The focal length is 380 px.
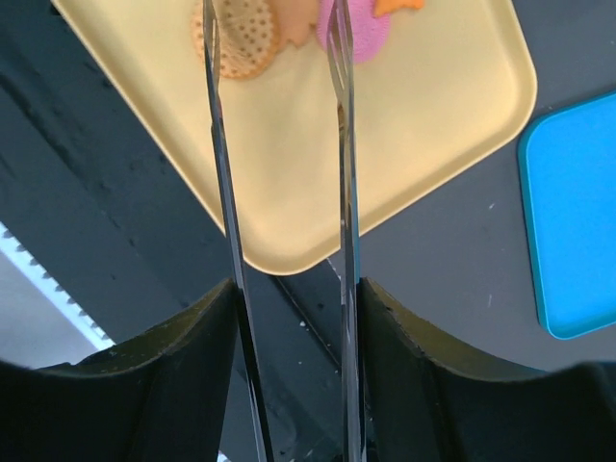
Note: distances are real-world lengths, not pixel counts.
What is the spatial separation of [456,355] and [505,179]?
0.766 feet

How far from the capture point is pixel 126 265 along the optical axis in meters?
0.242

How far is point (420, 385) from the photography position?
0.232 feet

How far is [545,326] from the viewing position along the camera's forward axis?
309 millimetres

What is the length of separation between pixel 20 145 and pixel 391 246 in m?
0.240

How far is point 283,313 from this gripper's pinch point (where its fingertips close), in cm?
13.2

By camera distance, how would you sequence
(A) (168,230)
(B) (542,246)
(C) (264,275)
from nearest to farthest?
(A) (168,230), (C) (264,275), (B) (542,246)

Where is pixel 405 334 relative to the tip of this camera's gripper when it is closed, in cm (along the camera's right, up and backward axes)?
(2.7, -0.4, 5.9)

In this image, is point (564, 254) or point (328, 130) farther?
point (564, 254)

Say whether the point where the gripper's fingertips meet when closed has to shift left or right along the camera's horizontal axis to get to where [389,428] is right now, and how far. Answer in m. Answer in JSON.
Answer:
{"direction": "right", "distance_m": 0.024}

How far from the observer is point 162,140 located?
219mm

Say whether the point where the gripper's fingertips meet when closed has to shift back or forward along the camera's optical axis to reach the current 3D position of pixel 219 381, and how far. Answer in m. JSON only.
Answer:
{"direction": "back", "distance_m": 0.038}

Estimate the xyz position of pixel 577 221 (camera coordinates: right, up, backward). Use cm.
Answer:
(20.8, 1.0, -28.8)

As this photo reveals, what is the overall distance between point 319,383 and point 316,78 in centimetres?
22.3

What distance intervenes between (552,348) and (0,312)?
42.5cm

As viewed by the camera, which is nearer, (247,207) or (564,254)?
(247,207)

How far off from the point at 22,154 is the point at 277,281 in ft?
0.565

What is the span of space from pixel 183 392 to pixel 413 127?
8.65 inches

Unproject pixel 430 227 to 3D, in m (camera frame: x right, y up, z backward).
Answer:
(0.089, 0.005, -0.273)

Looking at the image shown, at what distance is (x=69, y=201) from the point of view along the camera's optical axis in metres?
0.226

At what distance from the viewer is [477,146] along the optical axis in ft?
0.837

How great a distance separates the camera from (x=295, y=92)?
230 millimetres

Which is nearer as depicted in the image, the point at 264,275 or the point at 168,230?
the point at 168,230

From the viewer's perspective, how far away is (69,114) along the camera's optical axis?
0.214 metres

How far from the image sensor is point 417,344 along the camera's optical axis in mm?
84

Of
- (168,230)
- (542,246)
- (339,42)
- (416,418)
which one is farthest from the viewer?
(542,246)

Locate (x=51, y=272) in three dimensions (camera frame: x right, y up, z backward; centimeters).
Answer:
(-16.3, -2.5, -23.8)
